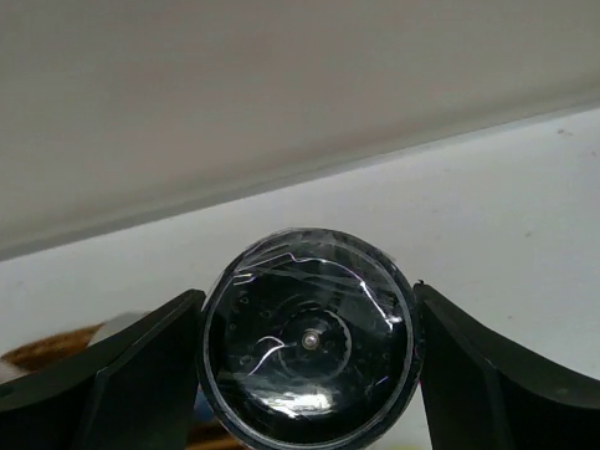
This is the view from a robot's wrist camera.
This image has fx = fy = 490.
Distance of the surface at (154,32) from the lens in inches?
Approximately 17.3 inches
what depth is the surface at (46,185) at
Report lengths in inches.
Approximately 23.3 inches
which is nearer, the surface at (516,433) or the surface at (303,215)
The surface at (516,433)
farther from camera: the surface at (107,238) or the surface at (465,419)?
The surface at (107,238)
distance camera the surface at (441,313)
Report lengths in inches.
Approximately 4.5 inches
